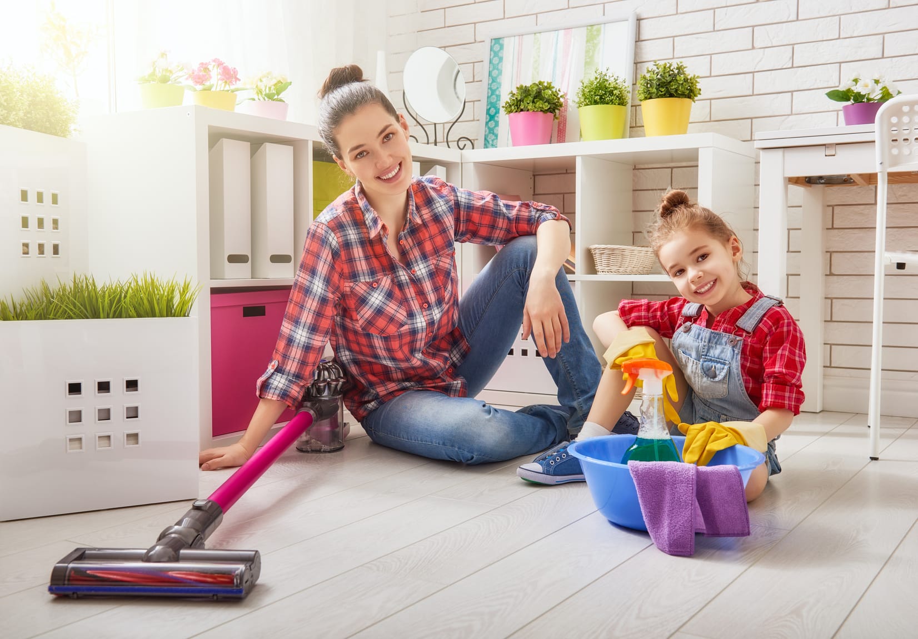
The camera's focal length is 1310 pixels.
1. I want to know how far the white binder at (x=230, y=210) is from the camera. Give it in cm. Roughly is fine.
Maybe 300 centimeters.
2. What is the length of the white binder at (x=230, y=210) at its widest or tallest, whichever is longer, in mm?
Roughly 314 millimeters at its longest.
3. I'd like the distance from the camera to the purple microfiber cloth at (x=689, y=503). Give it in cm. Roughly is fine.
About 218 centimeters from the camera.
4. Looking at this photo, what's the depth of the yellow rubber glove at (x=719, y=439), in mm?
It's about 2360 millimeters away.
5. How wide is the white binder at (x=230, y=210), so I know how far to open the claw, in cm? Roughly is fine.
9 centimeters
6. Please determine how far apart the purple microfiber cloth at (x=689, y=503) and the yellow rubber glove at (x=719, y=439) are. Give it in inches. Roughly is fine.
9 inches or so.
